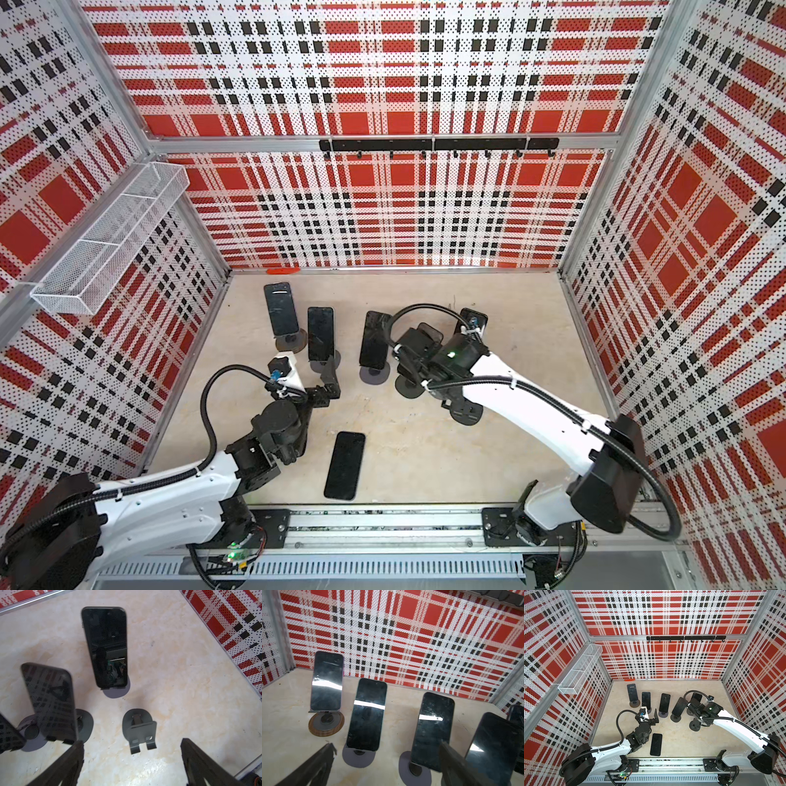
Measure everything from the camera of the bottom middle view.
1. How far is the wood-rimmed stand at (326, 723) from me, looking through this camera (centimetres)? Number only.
31.4
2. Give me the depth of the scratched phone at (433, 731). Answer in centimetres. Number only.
24.0
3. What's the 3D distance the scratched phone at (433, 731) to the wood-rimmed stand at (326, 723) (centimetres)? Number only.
28.2
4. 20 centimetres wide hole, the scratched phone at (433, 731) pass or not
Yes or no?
Yes
